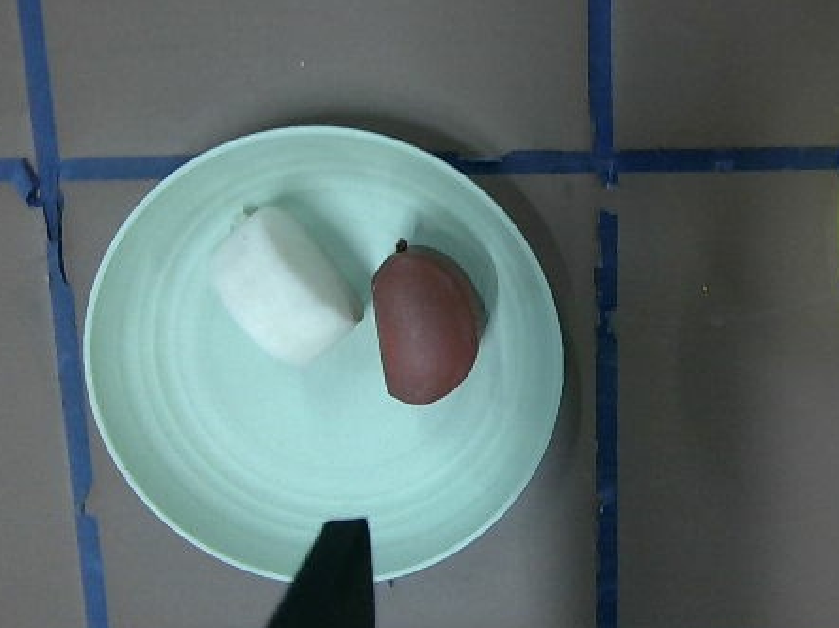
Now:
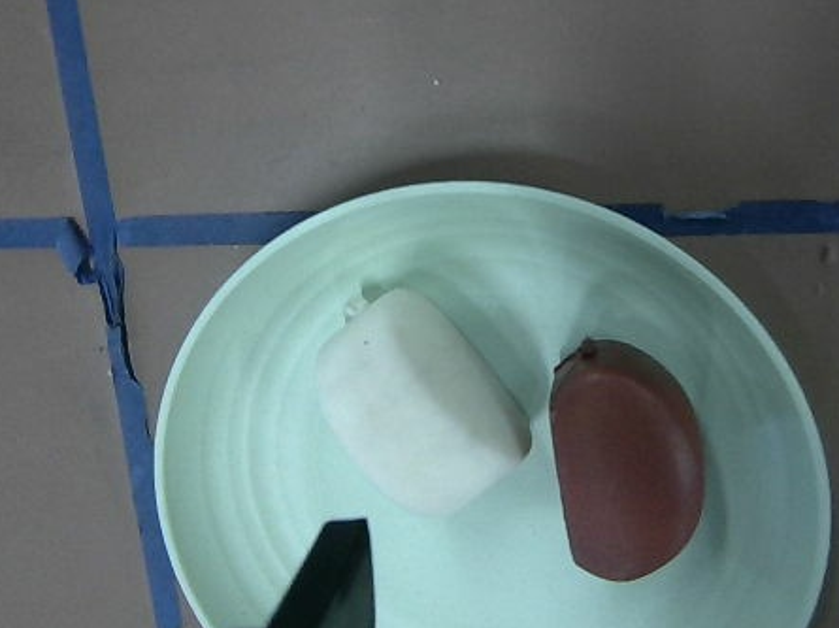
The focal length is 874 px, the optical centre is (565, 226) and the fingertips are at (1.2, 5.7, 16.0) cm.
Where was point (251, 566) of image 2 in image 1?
[153, 424]
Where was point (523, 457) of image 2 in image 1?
[356, 323]
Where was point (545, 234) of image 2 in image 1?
[376, 170]
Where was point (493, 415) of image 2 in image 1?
[335, 291]
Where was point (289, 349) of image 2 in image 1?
[188, 256]
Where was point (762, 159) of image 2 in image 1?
[525, 121]
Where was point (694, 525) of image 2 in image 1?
[470, 364]
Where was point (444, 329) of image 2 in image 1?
[302, 235]
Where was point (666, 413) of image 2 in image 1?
[453, 288]
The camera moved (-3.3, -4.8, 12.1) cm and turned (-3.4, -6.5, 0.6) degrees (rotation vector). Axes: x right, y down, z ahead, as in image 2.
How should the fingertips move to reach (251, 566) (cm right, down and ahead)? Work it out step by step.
Match in image 1: (153, 424)
Lens distortion: small
Without the rotation = (153, 424) rotated by (3.4, 6.5, -0.6) degrees = (274, 366)
Disparity in y = 366 - 566 = -200 px
Pixels from centre = 366 - 226 = 140 px
Depth = (focal length * move down - pixels from centre * move ahead) / disparity = (874 * (-4.8) - 140 * 12.1) / (-200) = (-4195.2 - 1694) / (-200) = -5889.2 / (-200) = 29.4 cm
Right of the camera = (x - centre x) * depth / focal length = (251 - 565) * 29.4 / 874 = -10.6 cm
Down from the camera = (y - centre y) * depth / focal length = (566 - 226) * 29.4 / 874 = 11.4 cm
From the fingertips = (right, down, depth) - fingertips = (-10.6, 11.4, 29.4) - (1.2, 5.7, 16.0) = (-11.8, 5.7, 13.4) cm
Is that point where the fingertips would close? no
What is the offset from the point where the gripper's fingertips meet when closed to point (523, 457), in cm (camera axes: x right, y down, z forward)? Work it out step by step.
Match in image 1: (356, 323)
Lens distortion: small
Without the rotation = (356, 323) rotated by (3.4, 6.5, -0.6) degrees = (460, 271)
Disparity in y = 271 - 457 = -186 px
Pixels from centre = 271 - 226 = 45 px
Depth = (focal length * move down - pixels from centre * move ahead) / disparity = (874 * (-4.8) - 45 * 12.1) / (-186) = (-4195.2 - 544.5) / (-186) = -4739.7 / (-186) = 25.5 cm
Right of the camera = (x - centre x) * depth / focal length = (523 - 565) * 25.5 / 874 = -1.2 cm
Down from the camera = (y - centre y) * depth / focal length = (457 - 226) * 25.5 / 874 = 6.7 cm
From the fingertips = (right, down, depth) - fingertips = (-1.2, 6.7, 25.5) - (1.2, 5.7, 16.0) = (-2.4, 1.0, 9.5) cm
Is that point where the fingertips would close? no
